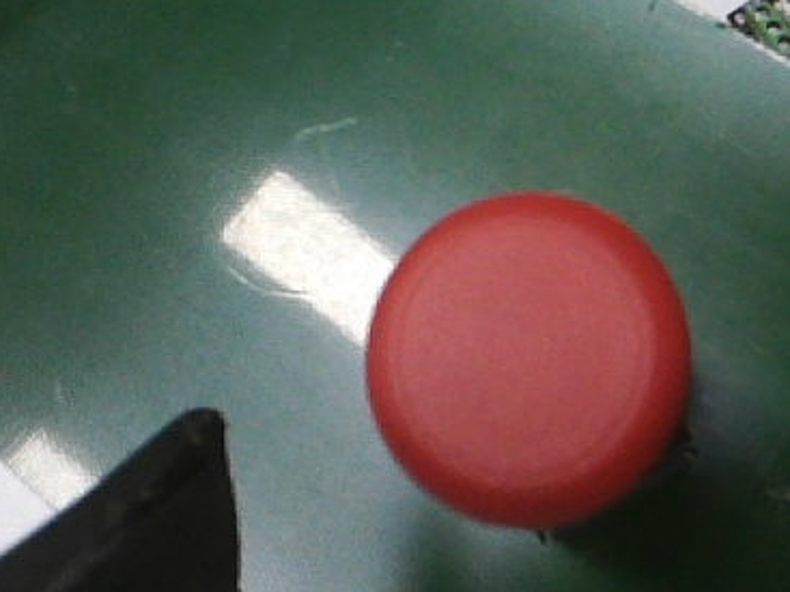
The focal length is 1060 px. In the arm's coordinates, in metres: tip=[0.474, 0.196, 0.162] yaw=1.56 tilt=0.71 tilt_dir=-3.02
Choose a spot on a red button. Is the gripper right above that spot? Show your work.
Red button: pixel (528, 336)
Going straight down, the gripper lands at: (562, 484)
Offset right in the image ≈ -0.003 m
Offset up in the image ≈ 0.017 m
Image right, in the arm's axes = (cos(yaw), sin(yaw)) = (cos(1.56), sin(1.56)) = (0.011, 1.000)
Image up, in the arm's axes = (-sin(yaw), cos(yaw)) = (-1.000, 0.011)
Move = offset right * image right + offset up * image up = -0.003 * (0.011, 1.000) + 0.017 * (-1.000, 0.011) = (-0.017, -0.003) m
Goal = tip + move = (0.474, 0.196) + (-0.017, -0.003) = (0.457, 0.193) m
Length of the move = sqrt((-0.017)^2 + (-0.003)^2) = 0.017 m
Lined up (within 0.02 m)? 0.017 < 0.02, so yes
